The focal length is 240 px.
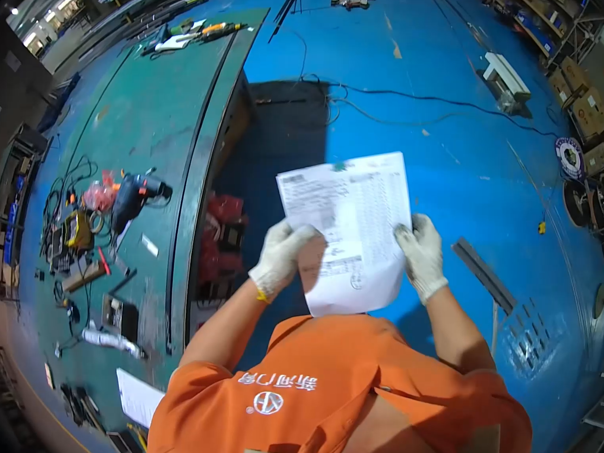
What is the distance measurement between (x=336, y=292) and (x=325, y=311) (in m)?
0.06

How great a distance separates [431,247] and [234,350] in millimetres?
369

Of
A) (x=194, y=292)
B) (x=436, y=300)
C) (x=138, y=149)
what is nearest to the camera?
(x=436, y=300)

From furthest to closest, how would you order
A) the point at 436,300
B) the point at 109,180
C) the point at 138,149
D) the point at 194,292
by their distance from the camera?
the point at 194,292 > the point at 138,149 > the point at 109,180 > the point at 436,300

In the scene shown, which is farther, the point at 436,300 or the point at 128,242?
the point at 128,242

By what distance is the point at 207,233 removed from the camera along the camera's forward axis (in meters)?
0.99

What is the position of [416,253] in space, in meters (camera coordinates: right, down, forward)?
(0.188, 0.045, 0.369)

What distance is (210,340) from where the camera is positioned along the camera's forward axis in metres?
0.34

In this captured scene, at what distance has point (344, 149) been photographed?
147.0cm

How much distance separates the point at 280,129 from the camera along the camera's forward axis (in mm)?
1540

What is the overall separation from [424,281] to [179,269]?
24.24 inches

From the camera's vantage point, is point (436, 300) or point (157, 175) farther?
point (157, 175)

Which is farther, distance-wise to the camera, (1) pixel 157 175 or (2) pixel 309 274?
(1) pixel 157 175

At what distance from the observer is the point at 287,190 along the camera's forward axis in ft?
1.24

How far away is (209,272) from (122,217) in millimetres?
474

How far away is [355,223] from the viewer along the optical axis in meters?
0.41

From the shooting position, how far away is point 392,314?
4.087 ft

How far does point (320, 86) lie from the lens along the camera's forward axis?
5.140 feet

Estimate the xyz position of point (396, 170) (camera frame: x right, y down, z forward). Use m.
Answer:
(0.157, -0.092, 0.377)

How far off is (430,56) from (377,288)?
222.9 centimetres

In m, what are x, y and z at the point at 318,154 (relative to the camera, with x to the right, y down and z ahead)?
(0.103, -0.460, 1.514)

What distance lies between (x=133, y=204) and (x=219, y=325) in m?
0.57

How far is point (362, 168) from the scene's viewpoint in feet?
1.28
